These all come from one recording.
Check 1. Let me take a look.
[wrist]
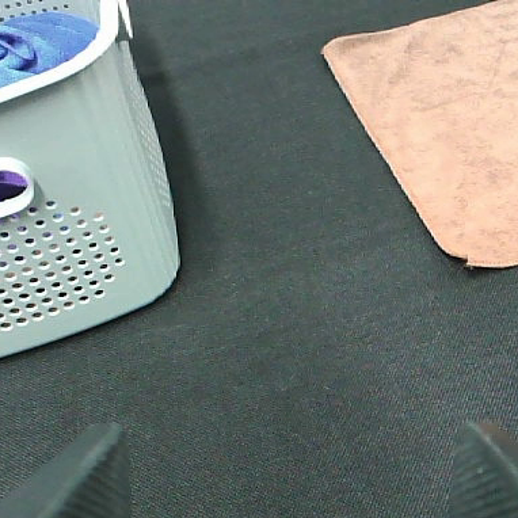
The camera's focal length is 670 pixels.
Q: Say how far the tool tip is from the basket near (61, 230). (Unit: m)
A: 0.302 metres
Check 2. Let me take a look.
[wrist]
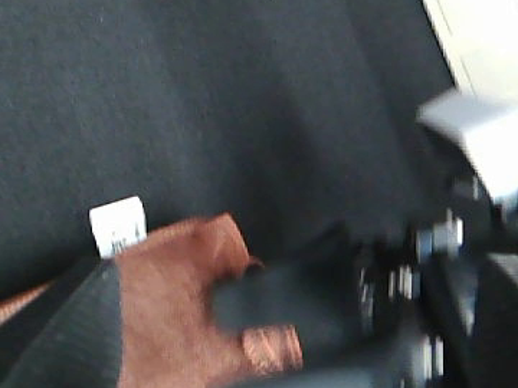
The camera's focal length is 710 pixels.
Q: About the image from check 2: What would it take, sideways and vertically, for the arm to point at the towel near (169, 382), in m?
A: left: 0.057 metres, down: 0.160 metres
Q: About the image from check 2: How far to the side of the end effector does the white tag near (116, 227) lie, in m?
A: left: 0.084 metres
